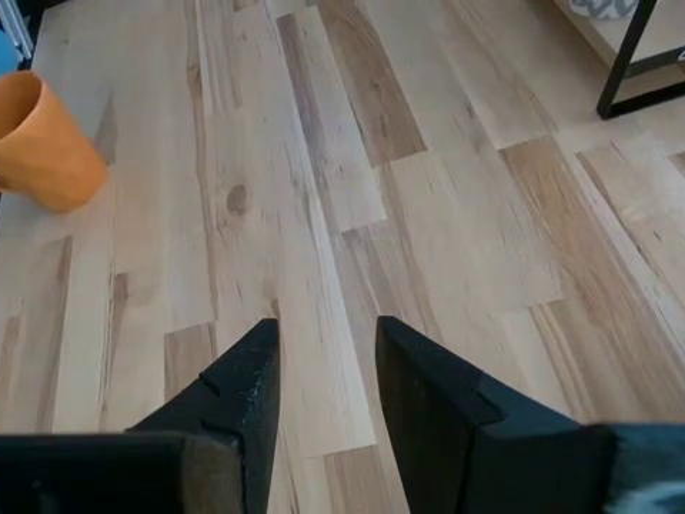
if the hand moves 44 cm straight ahead, does it still fall short of the mug at column 14, row 133
A. Yes
B. No

B

Does reaching the mug at column 14, row 133 mean moving the hand left or right?
A. left
B. right

A

